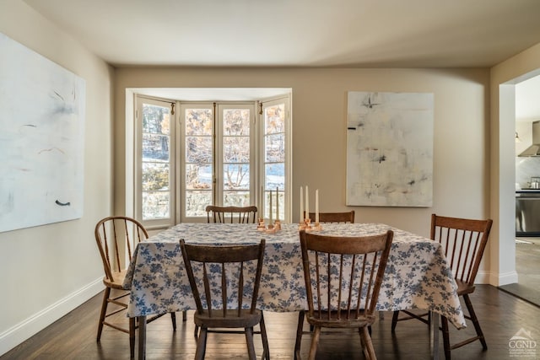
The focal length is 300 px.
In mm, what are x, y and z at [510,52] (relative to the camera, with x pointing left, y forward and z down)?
(-2459, 3111, -1305)

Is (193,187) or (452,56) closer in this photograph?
(452,56)

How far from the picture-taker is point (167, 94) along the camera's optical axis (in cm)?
367

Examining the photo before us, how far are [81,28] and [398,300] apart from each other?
126 inches

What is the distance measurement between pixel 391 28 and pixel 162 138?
9.23 feet

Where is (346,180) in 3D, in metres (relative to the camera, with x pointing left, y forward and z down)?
(-0.87, 3.45, 0.01)

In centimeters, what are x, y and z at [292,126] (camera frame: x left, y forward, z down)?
(-26, 346, -61)

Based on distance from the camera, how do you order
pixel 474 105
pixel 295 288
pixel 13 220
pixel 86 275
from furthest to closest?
pixel 474 105, pixel 86 275, pixel 13 220, pixel 295 288

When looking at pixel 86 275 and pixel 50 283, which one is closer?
pixel 50 283

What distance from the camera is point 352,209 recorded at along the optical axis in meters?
3.46

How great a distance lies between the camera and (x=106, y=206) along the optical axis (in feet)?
10.9

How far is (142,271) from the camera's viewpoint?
5.45ft

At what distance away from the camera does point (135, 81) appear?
11.4ft

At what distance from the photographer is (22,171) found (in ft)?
6.99

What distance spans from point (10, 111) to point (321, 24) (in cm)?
236

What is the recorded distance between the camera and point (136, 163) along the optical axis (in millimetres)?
3656

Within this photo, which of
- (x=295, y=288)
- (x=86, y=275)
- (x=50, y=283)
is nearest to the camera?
(x=295, y=288)

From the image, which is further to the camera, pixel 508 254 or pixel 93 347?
pixel 508 254

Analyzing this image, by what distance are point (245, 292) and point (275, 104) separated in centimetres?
259

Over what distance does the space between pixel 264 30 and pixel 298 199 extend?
5.79 feet

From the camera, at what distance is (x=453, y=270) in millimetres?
3494

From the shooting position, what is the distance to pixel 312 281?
1.72m

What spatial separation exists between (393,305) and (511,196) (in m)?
2.63
